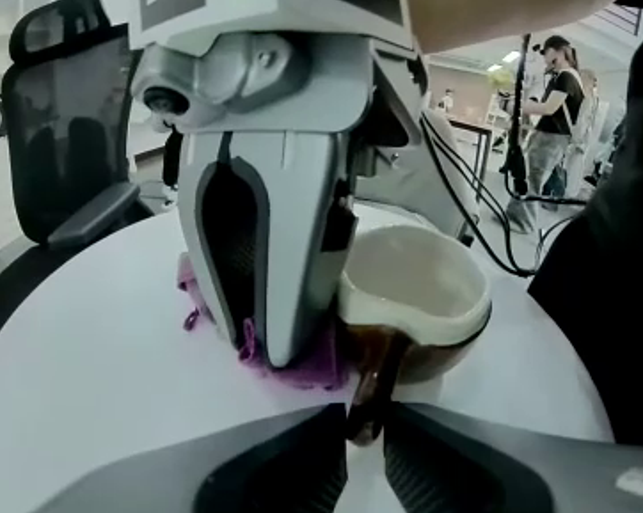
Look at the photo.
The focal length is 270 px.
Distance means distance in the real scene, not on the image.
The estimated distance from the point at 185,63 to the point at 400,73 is 3.6 inches.
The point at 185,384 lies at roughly 6.0 inches from the camera.
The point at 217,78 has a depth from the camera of 3.9 inches.
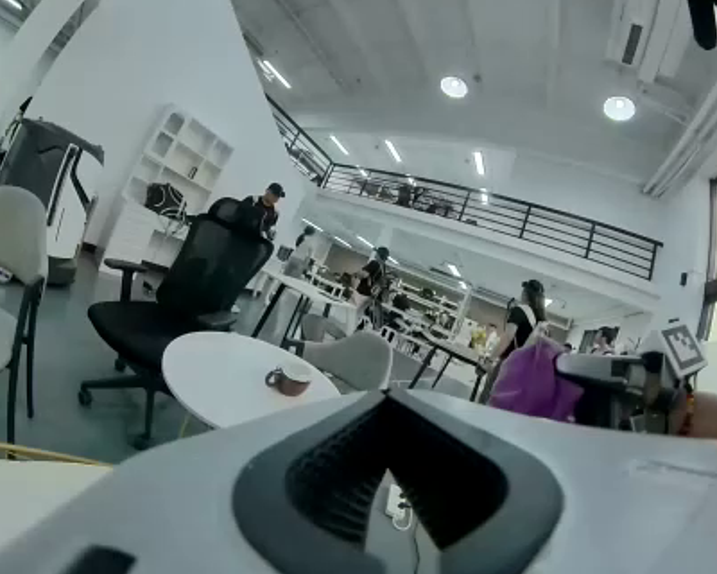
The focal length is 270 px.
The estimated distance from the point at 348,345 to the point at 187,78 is 130.6 inches.
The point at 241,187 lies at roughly 137.7 inches from the camera.
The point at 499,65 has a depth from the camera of 119.7 inches.
